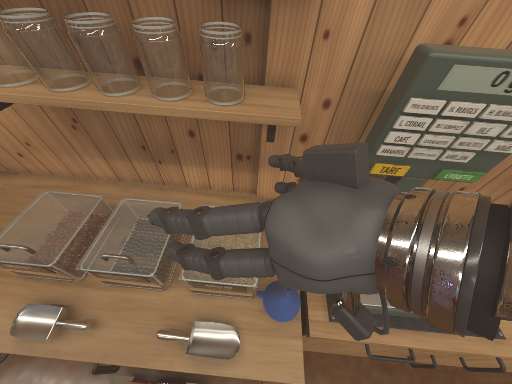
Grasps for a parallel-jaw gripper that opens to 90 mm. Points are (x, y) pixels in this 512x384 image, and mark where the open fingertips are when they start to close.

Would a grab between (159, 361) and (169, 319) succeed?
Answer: No

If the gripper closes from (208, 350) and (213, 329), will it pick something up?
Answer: No

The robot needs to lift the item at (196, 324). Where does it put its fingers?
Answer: [[195, 360], [204, 319]]

